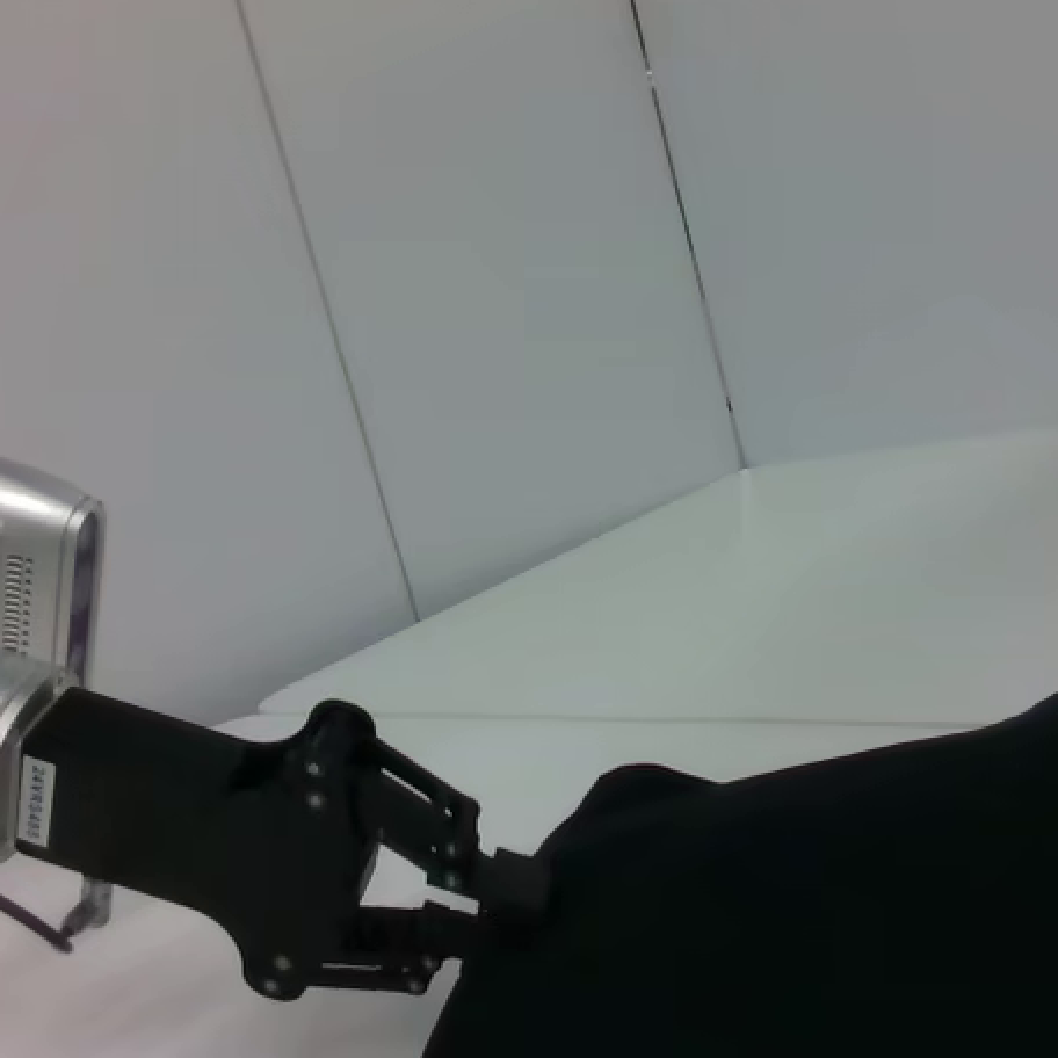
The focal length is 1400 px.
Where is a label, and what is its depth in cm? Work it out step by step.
Location: (38, 773)
Opposite edges: (33, 843), (39, 759)
Span in pixels = √((39 - 33)² + (843 - 759)²) = 84 px
True span ≈ 2.4 cm
Distance from the camera = focal length × true span / span in pixels = 1400 × 2.4 / 84 = 40.0 cm
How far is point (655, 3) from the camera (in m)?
1.214
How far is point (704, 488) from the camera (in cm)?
128.4
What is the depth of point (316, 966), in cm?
39.5
